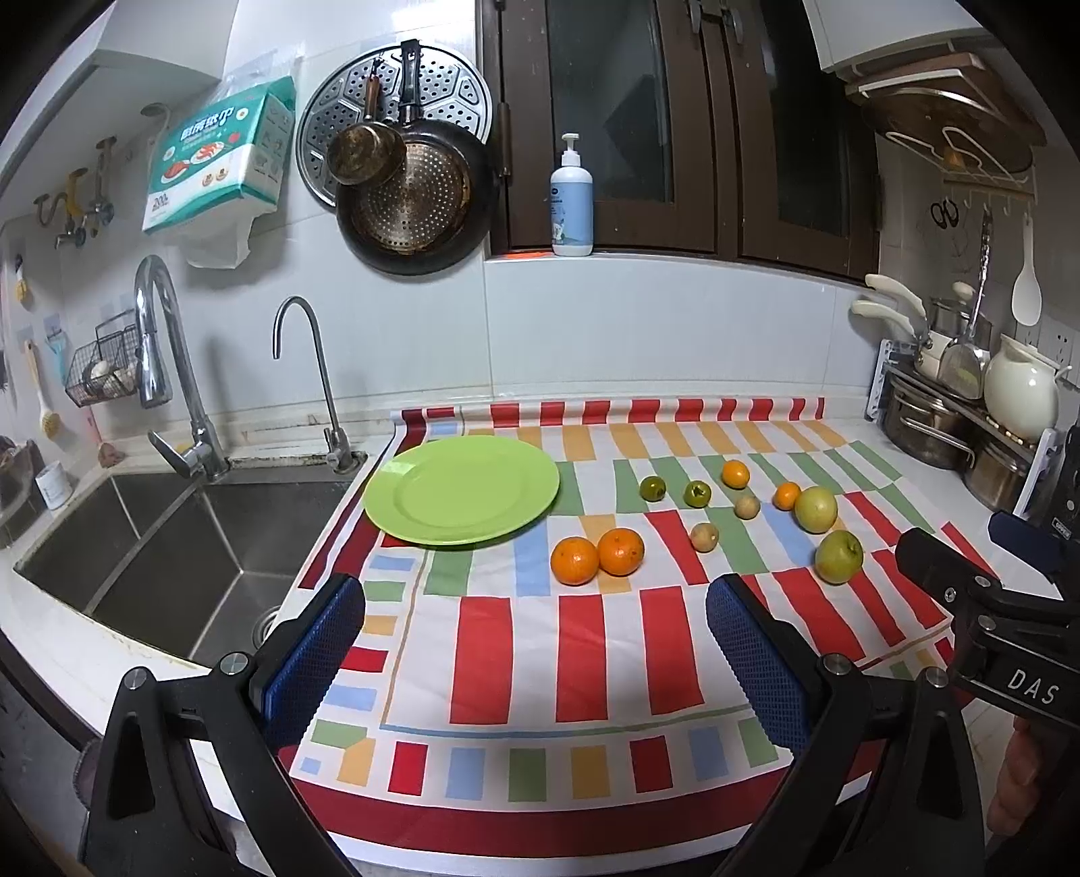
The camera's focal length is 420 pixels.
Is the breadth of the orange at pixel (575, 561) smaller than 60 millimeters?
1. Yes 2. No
1
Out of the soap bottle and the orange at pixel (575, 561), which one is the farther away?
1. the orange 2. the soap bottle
2
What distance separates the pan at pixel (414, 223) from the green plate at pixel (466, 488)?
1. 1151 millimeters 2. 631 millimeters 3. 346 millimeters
3
